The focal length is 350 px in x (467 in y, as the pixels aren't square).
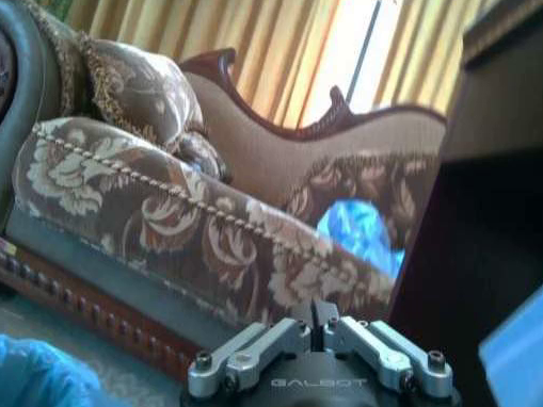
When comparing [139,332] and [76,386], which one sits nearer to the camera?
[76,386]

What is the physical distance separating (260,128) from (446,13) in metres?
1.461

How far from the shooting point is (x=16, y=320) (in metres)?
0.983

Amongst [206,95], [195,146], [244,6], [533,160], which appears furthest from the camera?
[244,6]

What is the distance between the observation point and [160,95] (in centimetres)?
110.9

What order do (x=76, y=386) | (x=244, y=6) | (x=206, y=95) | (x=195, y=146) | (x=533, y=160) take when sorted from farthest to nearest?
1. (x=244, y=6)
2. (x=206, y=95)
3. (x=195, y=146)
4. (x=76, y=386)
5. (x=533, y=160)

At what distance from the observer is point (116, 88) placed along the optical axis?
3.286ft

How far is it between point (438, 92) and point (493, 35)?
6.636 feet

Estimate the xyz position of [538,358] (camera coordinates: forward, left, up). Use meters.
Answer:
(0.156, -0.125, -0.055)

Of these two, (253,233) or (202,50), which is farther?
(202,50)

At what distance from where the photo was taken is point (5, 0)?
921 mm

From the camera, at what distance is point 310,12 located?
2.324 m

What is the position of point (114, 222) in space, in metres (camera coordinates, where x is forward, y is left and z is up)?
(0.836, 0.367, -0.033)

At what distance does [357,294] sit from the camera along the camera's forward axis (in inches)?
32.46

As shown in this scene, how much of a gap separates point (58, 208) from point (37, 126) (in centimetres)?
16.9

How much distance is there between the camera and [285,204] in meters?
1.465

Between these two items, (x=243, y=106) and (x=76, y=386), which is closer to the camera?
(x=76, y=386)

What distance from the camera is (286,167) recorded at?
1.707 metres

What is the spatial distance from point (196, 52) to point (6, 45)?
159.1 cm

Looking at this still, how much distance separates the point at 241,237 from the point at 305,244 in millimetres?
157

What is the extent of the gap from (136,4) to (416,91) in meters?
1.986

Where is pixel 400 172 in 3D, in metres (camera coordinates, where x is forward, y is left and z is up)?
(1.495, -0.568, 0.104)

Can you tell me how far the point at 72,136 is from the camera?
86.9 centimetres
